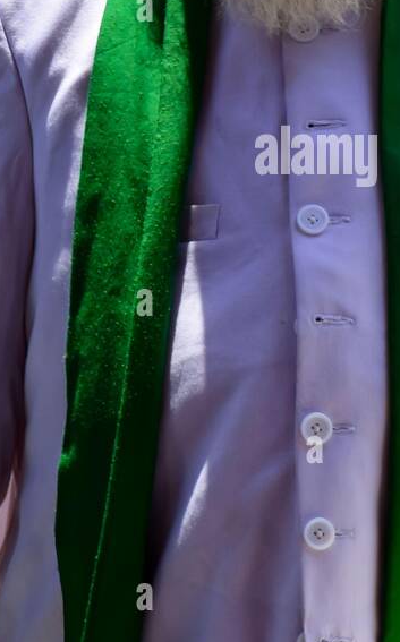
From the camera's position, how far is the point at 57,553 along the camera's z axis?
3.90 m

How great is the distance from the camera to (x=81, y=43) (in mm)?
4054

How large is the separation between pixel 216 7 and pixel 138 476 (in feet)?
1.76

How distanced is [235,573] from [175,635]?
0.08 m

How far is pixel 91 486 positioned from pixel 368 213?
13.2 inches

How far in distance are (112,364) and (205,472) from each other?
117 millimetres

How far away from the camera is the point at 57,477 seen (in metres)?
3.91

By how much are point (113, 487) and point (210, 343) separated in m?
0.16

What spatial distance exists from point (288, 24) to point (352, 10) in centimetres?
8

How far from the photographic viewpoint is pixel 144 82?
4.00 metres

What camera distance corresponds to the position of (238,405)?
3.84 metres

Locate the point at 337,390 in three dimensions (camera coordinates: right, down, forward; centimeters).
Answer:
(11, 6, 382)

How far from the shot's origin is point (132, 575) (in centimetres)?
379

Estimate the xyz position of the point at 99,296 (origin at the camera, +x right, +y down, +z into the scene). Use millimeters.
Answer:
(-82, -20, 3887)

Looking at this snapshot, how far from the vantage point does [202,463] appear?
12.6ft

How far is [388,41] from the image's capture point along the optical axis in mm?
4055

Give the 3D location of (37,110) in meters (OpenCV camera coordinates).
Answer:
(-0.14, -0.18, 4.04)

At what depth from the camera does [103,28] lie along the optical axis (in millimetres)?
4045
